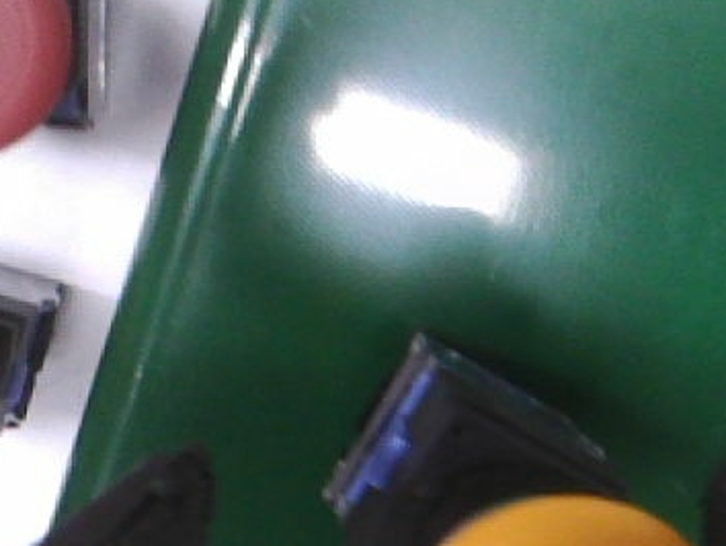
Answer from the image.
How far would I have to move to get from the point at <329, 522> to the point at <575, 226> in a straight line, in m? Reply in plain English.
The point at <329, 522> and the point at <575, 226> sit about 0.067 m from each other.
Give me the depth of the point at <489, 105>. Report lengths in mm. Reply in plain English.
The camera sees the point at <489, 105> at a depth of 166 mm.
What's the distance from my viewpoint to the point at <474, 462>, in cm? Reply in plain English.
The point at <474, 462> lies at roughly 13.1 cm from the camera.
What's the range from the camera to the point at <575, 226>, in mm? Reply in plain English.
From the viewpoint of this photo, the point at <575, 226> is 171 mm away.
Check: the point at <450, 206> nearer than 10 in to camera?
yep
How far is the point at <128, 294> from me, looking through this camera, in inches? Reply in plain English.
From the viewpoint of this photo, the point at <128, 294> is 6.8 in away.
